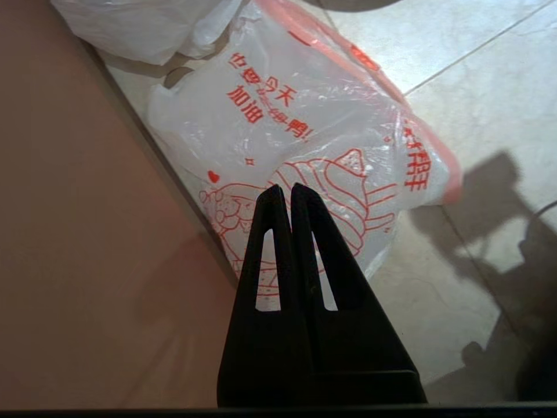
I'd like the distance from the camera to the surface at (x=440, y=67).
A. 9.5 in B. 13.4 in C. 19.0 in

C. 19.0 in

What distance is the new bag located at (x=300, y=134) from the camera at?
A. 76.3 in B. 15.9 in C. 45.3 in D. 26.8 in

B. 15.9 in

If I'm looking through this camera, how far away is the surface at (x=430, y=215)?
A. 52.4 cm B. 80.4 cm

A. 52.4 cm

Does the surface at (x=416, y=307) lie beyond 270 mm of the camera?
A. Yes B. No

A. Yes

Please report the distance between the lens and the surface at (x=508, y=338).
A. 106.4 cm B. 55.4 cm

B. 55.4 cm

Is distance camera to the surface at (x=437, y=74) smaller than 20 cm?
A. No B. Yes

A. No

